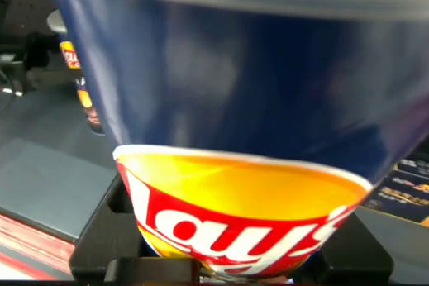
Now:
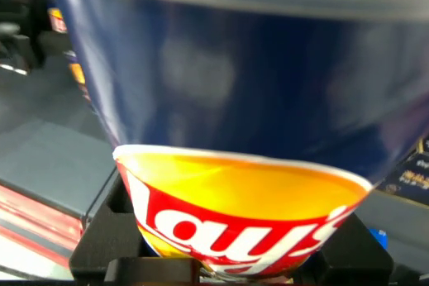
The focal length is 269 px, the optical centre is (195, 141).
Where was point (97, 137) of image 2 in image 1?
[89, 160]
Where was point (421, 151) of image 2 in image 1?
[395, 169]
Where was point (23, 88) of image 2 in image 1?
[15, 112]
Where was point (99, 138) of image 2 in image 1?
[92, 161]
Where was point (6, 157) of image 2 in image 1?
out of view
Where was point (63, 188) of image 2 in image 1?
[54, 212]
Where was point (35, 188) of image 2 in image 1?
[27, 212]
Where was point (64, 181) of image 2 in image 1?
[56, 205]
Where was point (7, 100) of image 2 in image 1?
[0, 124]
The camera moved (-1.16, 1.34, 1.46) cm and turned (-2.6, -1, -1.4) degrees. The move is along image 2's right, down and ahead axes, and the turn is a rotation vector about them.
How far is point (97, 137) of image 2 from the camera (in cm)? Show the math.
Same point in image 1: (89, 160)
Lens distortion: small
Without the rotation = (89, 160) rotated by (2.6, 1, 1.4) degrees = (94, 145)
Parallax in y = 145 - 137 = 8 px, too small to triangulate
Depth by eye ~ 44.1 cm
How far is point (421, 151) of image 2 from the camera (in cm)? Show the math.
Same point in image 1: (395, 169)
Lens distortion: small
Without the rotation = (395, 169) rotated by (2.6, 1, 1.4) degrees = (401, 162)
Parallax in x = 401 - 421 = -20 px
Pixels from centre = 401 - 195 = 206 px
Depth = (focal length * move right - pixels from centre * move ahead) / parallax = (269 * (-1.16) - 206 * 1.46) / (-20) = (-312.04 - 300.76) / (-20) = -612.8 / (-20) = 30.6 cm
